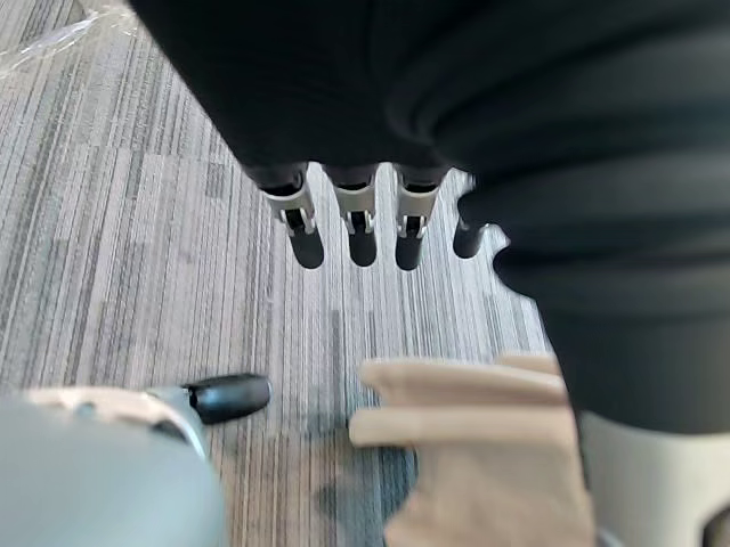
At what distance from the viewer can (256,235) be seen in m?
0.588

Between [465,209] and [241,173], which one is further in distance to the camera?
[241,173]

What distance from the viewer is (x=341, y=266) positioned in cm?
62.6

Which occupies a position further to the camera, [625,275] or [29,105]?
[29,105]

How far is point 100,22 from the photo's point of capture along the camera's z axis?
59.6 centimetres

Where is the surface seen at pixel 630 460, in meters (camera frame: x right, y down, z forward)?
(0.051, 0.035, 0.069)

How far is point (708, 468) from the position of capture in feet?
0.202

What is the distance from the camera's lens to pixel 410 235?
0.172m

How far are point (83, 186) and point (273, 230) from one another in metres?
0.279

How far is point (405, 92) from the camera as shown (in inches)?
2.52

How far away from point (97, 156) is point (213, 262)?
24.0cm

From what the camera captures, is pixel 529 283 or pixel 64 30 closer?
pixel 529 283

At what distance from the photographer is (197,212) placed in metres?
0.565

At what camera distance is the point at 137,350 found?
484mm

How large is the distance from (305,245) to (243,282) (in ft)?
1.442

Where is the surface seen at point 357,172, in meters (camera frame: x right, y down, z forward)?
(-0.006, -0.042, 0.131)

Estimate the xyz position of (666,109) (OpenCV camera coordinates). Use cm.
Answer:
(4.3, -2.6, 5.0)

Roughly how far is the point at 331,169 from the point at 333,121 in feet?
0.151

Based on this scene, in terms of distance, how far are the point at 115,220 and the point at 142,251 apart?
6.1cm

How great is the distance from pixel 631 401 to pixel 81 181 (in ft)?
2.267

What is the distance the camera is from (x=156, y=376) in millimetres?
484
